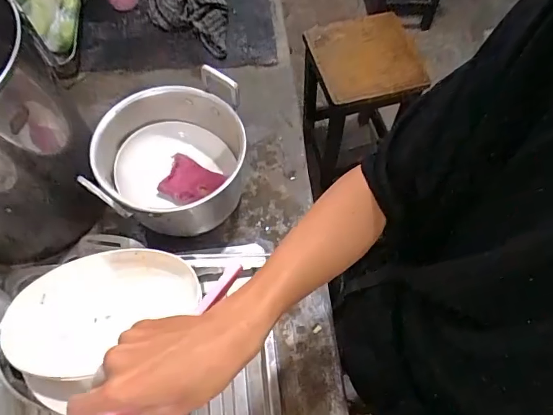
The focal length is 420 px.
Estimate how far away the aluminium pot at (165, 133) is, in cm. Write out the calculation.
Edges: (204, 64), (204, 233)
Actual span ≈ 25.5 cm
Span in the image = 233 - 64 = 169 px
Depth = focal length × actual span / span in the image = 420 × 25.5 / 169 = 63.4 cm
